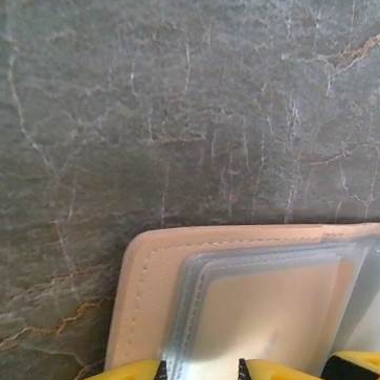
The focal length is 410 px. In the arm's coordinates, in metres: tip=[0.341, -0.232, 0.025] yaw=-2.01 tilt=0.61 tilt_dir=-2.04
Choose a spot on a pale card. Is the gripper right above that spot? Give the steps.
Pale card: at (270, 309)
Going straight down, the gripper lands at: (190, 365)
Error right in the image: about 0.025 m
Error up in the image: about 0.005 m
Image right, in the arm's axes = (cos(yaw), sin(yaw)) = (cos(-2.01), sin(-2.01)) = (-0.425, -0.905)
Image up, in the arm's axes = (-sin(yaw), cos(yaw)) = (0.905, -0.425)
Move = error right * image right + error up * image up = 0.025 * (-0.425, -0.905) + 0.005 * (0.905, -0.425) = (-0.006, -0.025) m
New position = tip + move = (0.341, -0.232) + (-0.006, -0.025) = (0.335, -0.257) m
Length of the move = sqrt((-0.006)^2 + (-0.025)^2) = 0.026 m
Lined up (within 0.02 m)? 0.026 >= 0.02, so no
